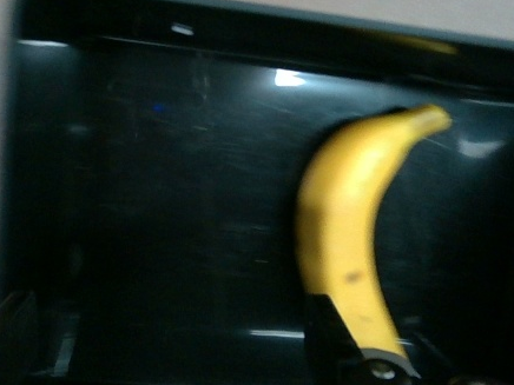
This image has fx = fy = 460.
(1) For alignment with the banana at 349,212, what lateral step should the arm take?
(A) 0.09 meters to the left
(B) 0.09 meters to the right
Solution: B
(2) How far to go forward till I'm level with the banana at 349,212?
(A) 0.05 meters
(B) 0.03 meters
(C) 0.09 meters
Solution: C
(3) Is the box at 20,154 left or right of the gripper, and by how much?
(A) 0.07 meters to the right
(B) 0.07 meters to the left
Solution: B
(4) Determine the vertical component, in the gripper camera image, of the box at 20,154's offset from the gripper's pointing line.
(A) 0.06 meters up
(B) 0.06 meters down
Solution: A
(5) Tool tip moves 0.07 meters along its heading. Still short of the box at 20,154 afterwards?
(A) No
(B) Yes
Solution: A
